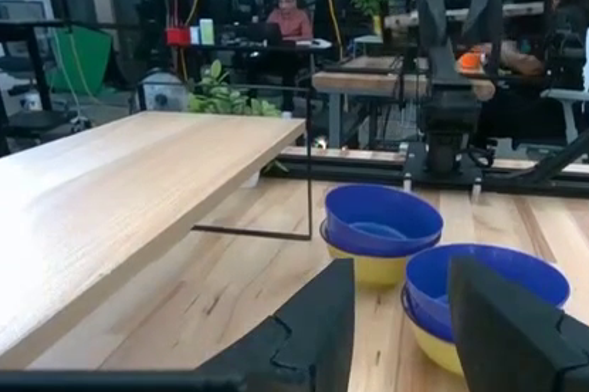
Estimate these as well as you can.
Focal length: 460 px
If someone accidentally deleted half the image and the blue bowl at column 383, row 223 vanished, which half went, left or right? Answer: right
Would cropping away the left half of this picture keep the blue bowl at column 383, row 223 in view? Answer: yes
